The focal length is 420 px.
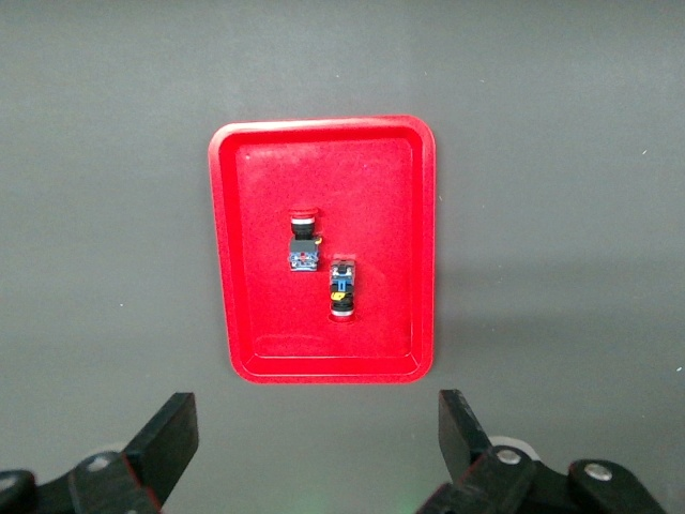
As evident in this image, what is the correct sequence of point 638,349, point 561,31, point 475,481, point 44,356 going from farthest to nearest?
1. point 44,356
2. point 638,349
3. point 561,31
4. point 475,481

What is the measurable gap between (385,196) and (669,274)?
368 millimetres

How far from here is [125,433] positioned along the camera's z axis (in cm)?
61.9

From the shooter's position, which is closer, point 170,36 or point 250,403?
point 170,36

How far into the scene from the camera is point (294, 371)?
561 mm

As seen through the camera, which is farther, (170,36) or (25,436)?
(25,436)

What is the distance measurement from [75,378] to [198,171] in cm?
36.3

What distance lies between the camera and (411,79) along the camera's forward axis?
0.481 meters

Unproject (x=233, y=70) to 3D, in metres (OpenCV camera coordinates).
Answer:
(-0.133, -0.228, 0.491)

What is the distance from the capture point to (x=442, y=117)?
48.8cm

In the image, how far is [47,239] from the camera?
0.554 meters

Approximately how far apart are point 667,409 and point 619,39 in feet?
1.560

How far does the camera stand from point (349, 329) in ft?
1.827

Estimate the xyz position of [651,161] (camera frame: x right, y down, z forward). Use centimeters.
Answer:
(36.0, -11.8, 48.4)

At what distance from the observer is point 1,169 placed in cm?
53.6

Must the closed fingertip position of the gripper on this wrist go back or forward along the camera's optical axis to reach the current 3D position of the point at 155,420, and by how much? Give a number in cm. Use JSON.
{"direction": "back", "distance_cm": 3.6}

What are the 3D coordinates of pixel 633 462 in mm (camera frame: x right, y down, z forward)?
(402, 281, 576)

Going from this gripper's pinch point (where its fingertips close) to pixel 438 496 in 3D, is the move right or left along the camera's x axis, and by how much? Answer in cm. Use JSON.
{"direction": "right", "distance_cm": 2.9}

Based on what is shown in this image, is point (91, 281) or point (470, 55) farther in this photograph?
point (91, 281)

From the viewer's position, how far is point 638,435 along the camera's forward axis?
0.566m

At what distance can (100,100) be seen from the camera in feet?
1.668

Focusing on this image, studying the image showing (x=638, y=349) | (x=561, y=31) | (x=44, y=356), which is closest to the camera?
(x=561, y=31)

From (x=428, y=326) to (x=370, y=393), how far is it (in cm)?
13.4

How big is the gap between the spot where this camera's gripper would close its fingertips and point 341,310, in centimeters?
35.0

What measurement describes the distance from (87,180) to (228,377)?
1.057ft

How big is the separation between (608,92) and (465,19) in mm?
184

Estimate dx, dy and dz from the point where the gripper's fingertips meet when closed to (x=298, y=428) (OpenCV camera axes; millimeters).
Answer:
(-59, 180, 435)
